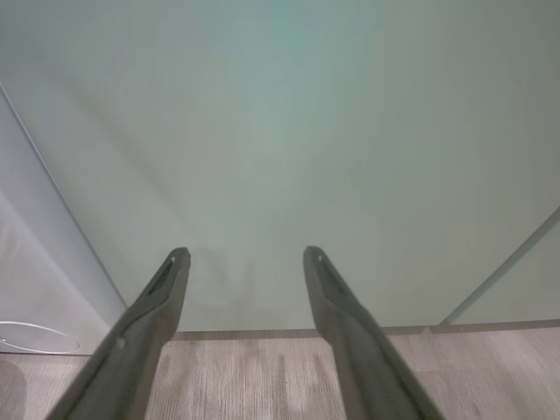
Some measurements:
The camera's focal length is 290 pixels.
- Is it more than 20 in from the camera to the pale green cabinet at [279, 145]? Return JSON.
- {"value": false}
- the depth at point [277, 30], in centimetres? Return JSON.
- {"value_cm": 15.7}
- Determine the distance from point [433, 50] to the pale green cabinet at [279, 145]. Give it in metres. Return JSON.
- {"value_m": 0.101}
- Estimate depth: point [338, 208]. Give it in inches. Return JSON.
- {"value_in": 9.8}
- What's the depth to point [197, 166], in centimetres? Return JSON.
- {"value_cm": 20.4}
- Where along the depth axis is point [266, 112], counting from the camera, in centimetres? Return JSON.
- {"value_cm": 18.5}
